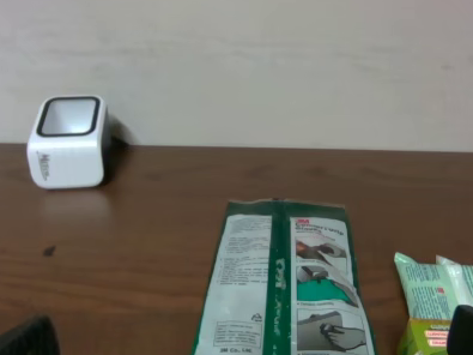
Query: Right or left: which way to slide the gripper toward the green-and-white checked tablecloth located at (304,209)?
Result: The camera can't see the green-and-white checked tablecloth from here.
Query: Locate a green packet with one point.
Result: (284,313)
